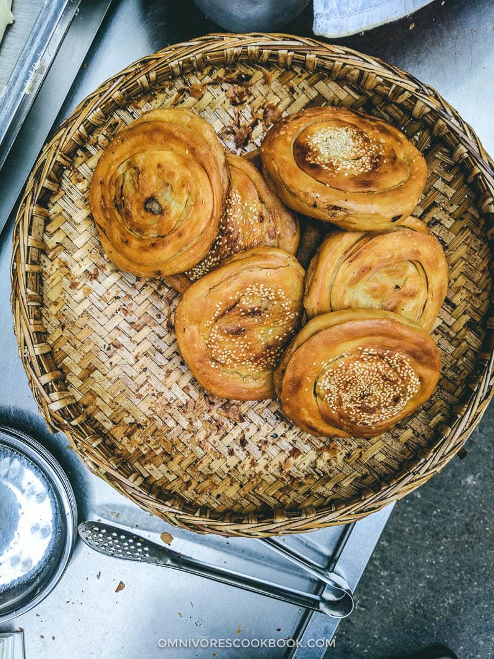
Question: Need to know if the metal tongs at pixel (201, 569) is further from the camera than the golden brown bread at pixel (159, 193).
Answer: yes

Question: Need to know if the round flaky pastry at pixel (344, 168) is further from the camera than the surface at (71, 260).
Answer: no

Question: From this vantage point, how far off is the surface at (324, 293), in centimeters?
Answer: 46.3

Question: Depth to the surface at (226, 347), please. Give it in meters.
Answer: 0.488

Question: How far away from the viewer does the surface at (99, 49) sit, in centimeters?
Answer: 56.0

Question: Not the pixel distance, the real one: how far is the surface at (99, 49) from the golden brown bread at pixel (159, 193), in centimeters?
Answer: 19.8

